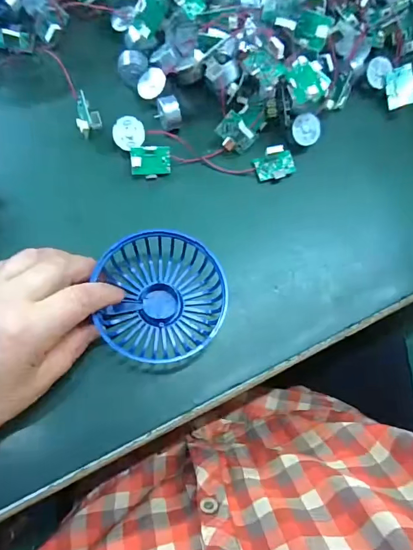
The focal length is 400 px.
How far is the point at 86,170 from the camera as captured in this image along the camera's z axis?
33.4 centimetres

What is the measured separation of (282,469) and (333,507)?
0.052m

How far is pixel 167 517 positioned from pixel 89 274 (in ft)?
0.599

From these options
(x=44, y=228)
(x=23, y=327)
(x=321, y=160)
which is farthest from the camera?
(x=321, y=160)

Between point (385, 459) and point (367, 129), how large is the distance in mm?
265

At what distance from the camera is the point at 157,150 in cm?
32.1

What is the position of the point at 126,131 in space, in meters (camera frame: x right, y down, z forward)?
(-0.061, -0.108, 0.319)

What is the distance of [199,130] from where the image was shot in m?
0.350

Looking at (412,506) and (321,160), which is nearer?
(412,506)

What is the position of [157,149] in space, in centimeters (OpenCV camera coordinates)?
(-3.8, -9.5, 32.0)

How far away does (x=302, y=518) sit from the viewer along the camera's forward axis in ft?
0.784

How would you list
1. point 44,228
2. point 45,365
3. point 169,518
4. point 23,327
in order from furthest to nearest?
point 44,228
point 169,518
point 45,365
point 23,327

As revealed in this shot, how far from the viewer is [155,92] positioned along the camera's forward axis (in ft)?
1.088

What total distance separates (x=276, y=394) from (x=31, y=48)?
388 millimetres

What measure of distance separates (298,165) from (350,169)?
0.149 feet

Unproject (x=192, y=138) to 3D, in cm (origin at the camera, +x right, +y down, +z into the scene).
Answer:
(-1.2, -11.2, 34.9)

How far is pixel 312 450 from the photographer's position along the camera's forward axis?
31.4 cm

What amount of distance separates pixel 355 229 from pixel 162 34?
0.225 metres

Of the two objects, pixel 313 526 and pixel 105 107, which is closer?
pixel 313 526

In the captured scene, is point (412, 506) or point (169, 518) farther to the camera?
point (169, 518)

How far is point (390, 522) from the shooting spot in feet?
0.670

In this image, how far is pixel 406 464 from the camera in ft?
0.822

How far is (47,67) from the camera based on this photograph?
13.75 inches
